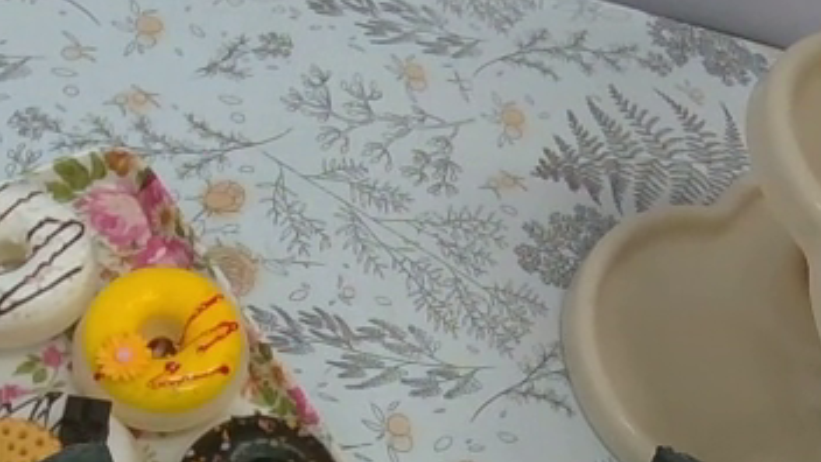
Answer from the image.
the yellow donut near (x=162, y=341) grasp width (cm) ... 6.5
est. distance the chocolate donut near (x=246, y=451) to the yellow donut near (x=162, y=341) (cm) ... 5.8
